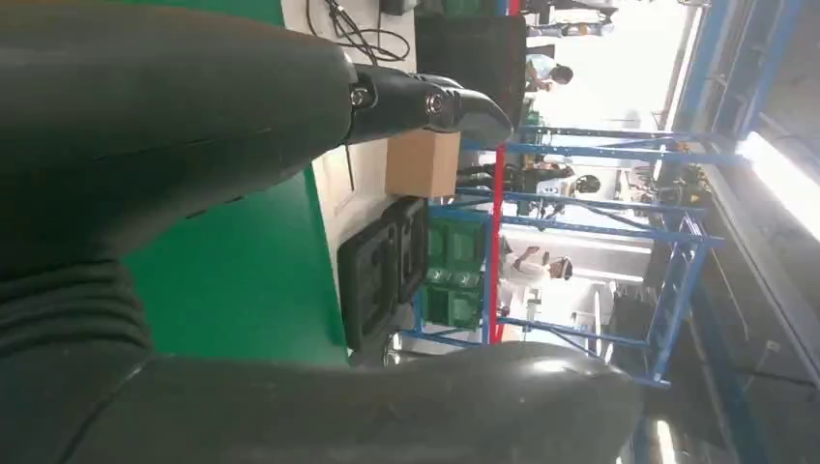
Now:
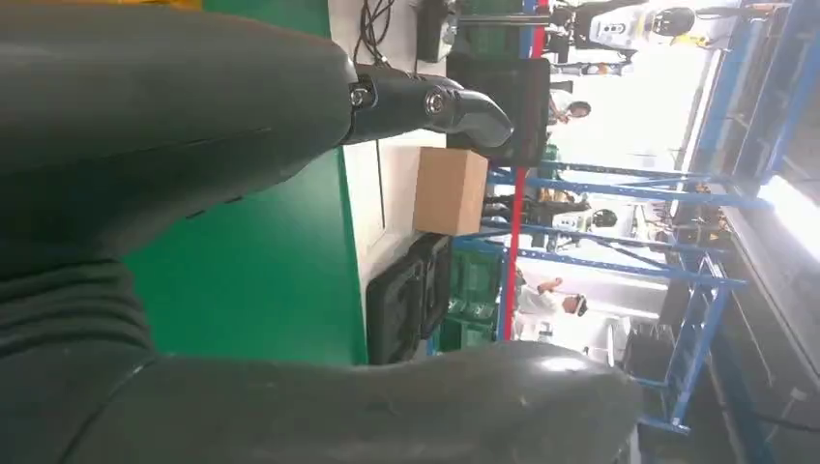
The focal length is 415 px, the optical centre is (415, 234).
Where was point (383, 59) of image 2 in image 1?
[341, 9]
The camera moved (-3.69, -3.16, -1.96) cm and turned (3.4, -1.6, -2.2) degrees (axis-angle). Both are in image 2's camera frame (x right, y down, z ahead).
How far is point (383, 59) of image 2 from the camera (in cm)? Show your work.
Match in image 1: (341, 9)
Lens distortion: small
With the camera's turn undone = (341, 9) rotated by (-3.4, 1.6, 2.2) degrees = (363, 38)
Shift in y = 38 - 59 = -21 px
Pixels from centre = 38 - 234 = -196 px
Depth = (focal length * move down - pixels from centre * move ahead) / shift = (415 * (-3.16) - (-196) * (-1.96)) / (-21) = (-1311.4 - 384.16) / (-21) = -1695.56 / (-21) = 80.7 cm
